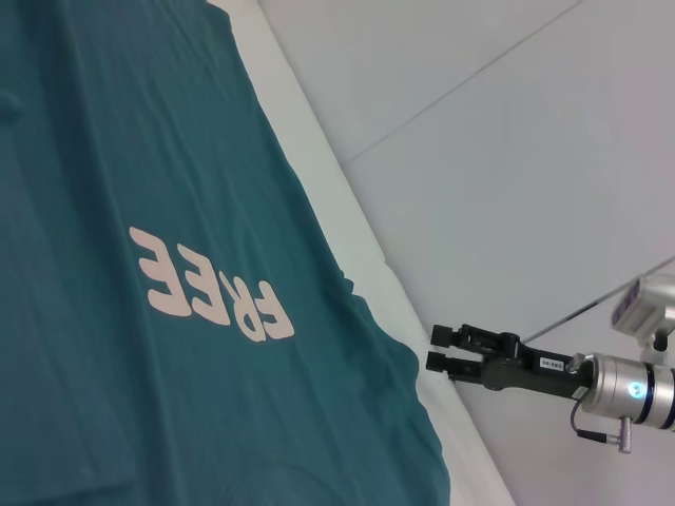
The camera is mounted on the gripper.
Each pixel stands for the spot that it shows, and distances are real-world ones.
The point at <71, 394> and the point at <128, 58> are 31.9cm apart.
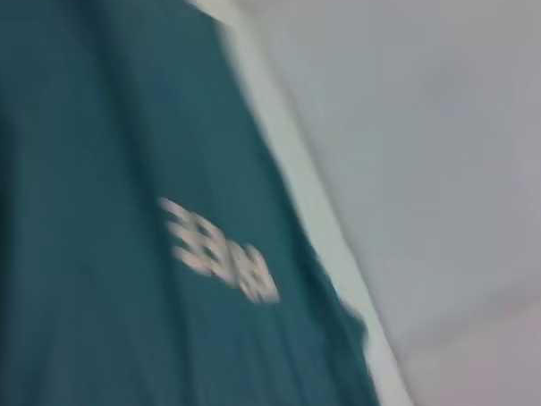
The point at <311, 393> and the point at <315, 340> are 8.1cm apart.
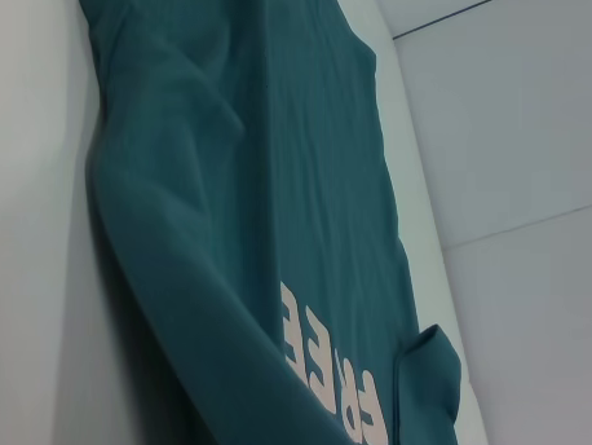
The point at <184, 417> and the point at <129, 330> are 4.0cm apart.
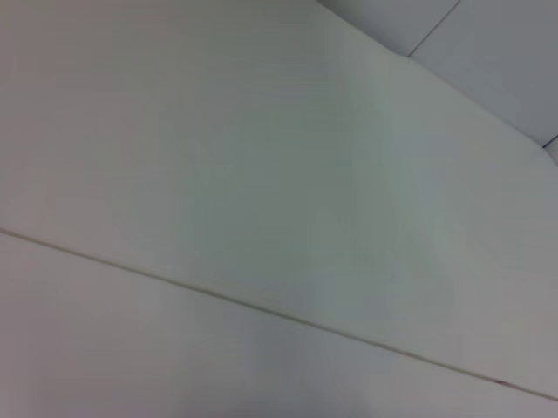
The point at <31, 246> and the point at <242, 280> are 13.2cm apart.
